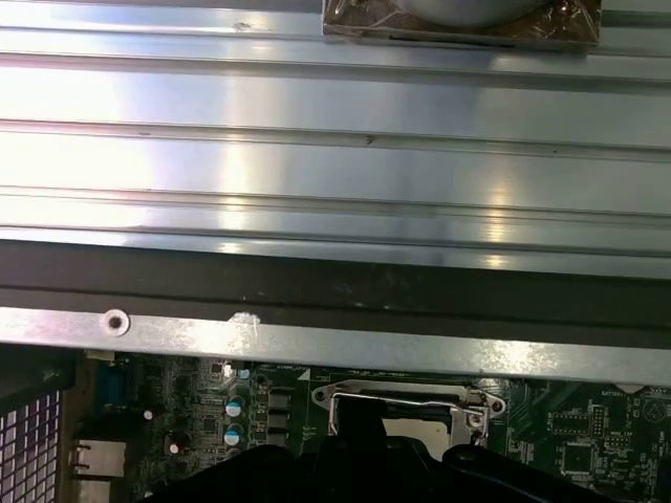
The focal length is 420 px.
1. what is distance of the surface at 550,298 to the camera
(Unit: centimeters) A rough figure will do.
~7 centimeters
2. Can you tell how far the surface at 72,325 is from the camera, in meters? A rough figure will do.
~0.07 meters
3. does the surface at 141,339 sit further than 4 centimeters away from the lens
yes
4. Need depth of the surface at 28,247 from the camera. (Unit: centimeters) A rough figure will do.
~7 centimeters
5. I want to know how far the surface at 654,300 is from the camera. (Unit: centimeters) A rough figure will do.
~7 centimeters
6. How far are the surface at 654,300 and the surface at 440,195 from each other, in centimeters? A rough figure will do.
~19 centimeters
